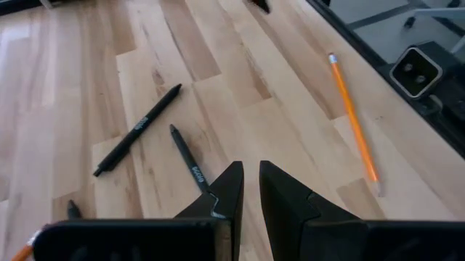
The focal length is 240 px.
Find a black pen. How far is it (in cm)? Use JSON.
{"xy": [113, 158], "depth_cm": 25.4}
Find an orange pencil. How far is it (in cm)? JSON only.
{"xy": [373, 177], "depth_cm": 22.8}
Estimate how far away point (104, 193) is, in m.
0.240
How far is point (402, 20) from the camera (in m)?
1.565
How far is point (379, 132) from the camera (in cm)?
25.5
